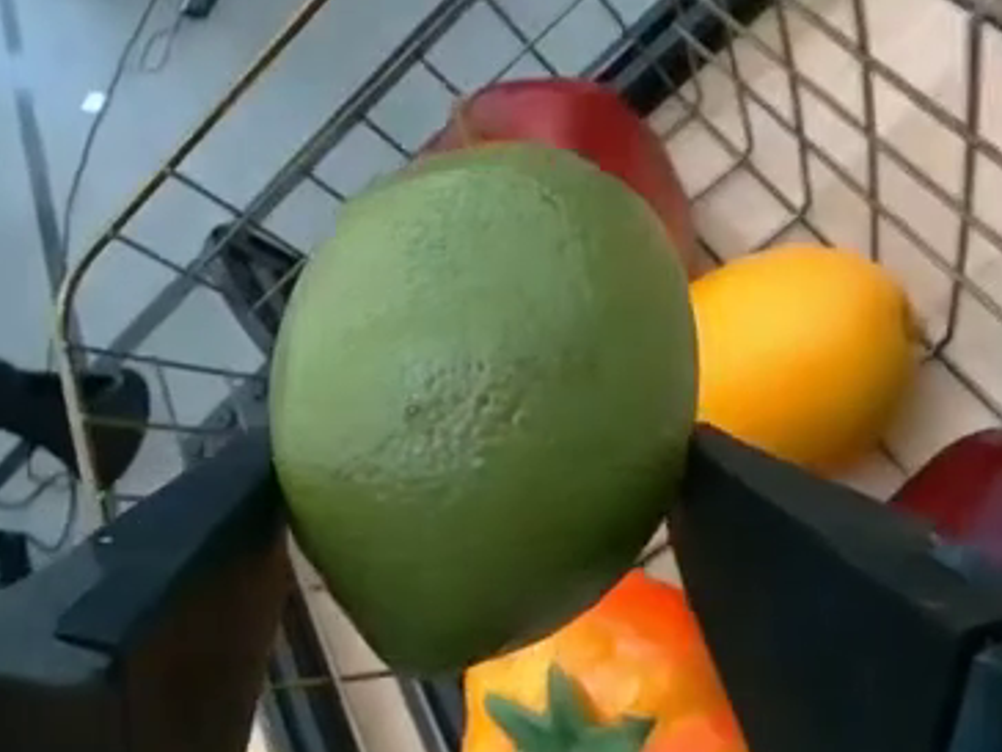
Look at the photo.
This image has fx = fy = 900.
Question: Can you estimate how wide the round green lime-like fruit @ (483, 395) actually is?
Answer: 4.5 cm

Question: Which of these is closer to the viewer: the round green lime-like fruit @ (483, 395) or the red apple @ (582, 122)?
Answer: the round green lime-like fruit

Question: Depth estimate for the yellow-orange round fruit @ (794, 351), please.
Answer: 21.4 cm

